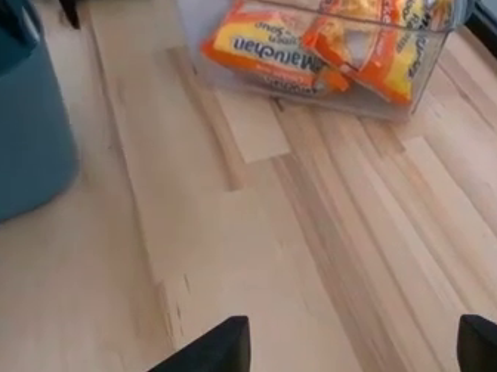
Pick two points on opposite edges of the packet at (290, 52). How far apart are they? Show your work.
Real size ~ 11.7 cm
Opposite edges: (222, 22), (344, 76)
Apparent size = sqrt((344 - 222)**2 + (76 - 22)**2) = 133 px
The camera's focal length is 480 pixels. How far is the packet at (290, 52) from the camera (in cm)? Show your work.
Depth = focal length * real size / apparent size = 480 * 11.7 / 133 = 42.2 cm
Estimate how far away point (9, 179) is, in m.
0.323
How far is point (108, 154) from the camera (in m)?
0.399
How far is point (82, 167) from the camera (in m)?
0.390
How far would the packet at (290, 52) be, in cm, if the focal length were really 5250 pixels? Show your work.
Depth = focal length * real size / apparent size = 5250 * 11.7 / 133 = 461.8 cm
